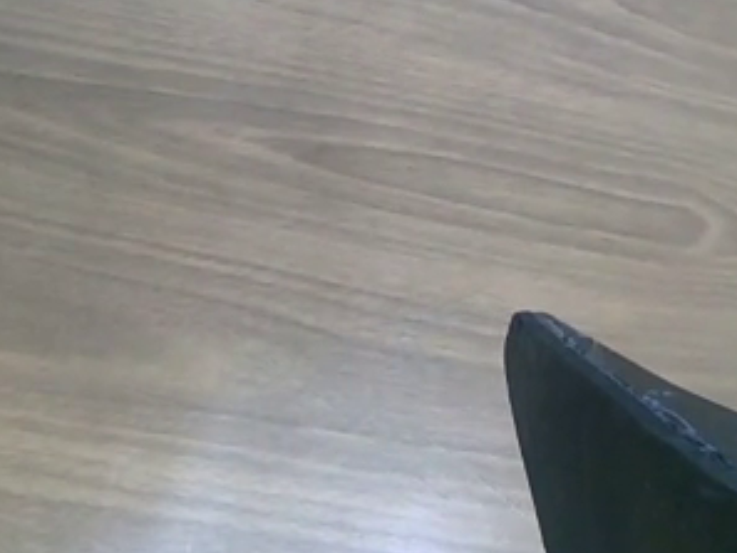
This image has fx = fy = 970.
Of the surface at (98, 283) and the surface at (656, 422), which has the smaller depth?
surface at (656, 422)

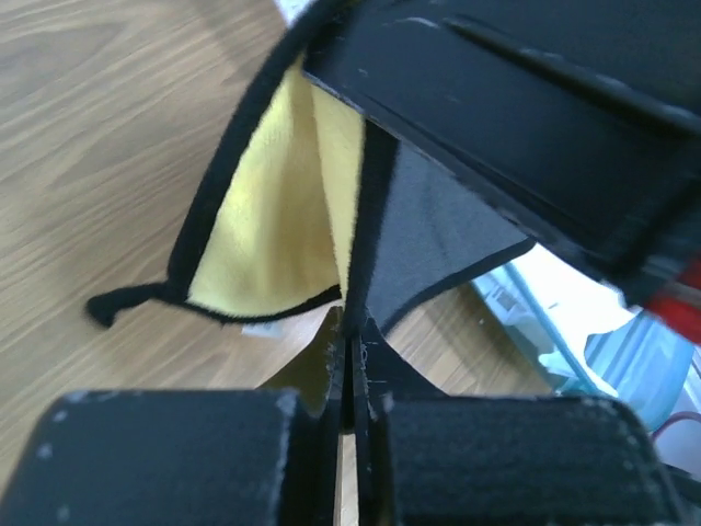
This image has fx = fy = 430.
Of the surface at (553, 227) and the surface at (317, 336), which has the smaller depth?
surface at (553, 227)

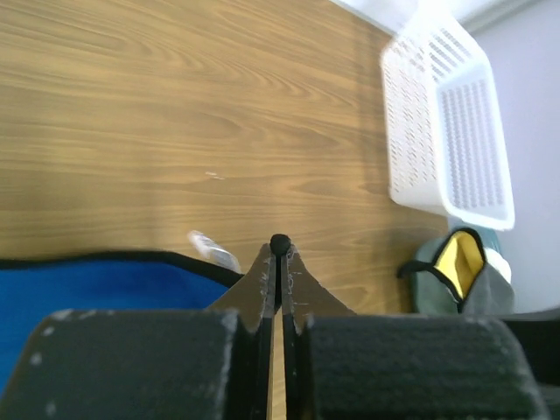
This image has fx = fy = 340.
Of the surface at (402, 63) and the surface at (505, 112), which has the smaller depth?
surface at (402, 63)

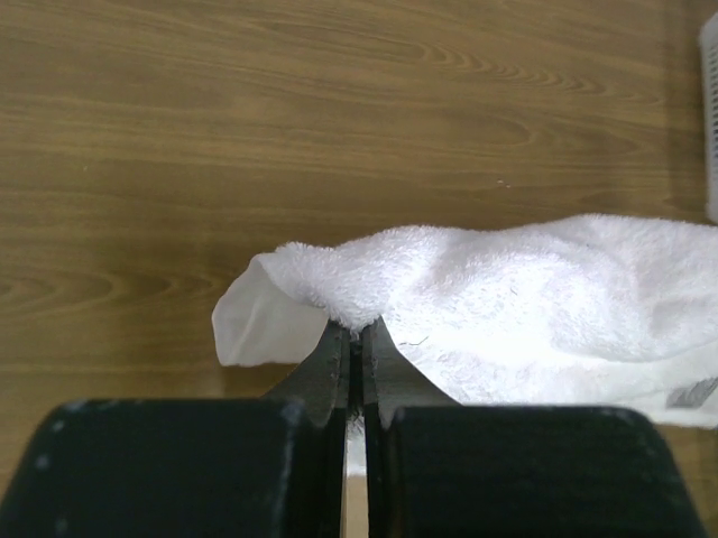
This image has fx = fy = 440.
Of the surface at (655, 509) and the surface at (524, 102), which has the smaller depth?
surface at (655, 509)

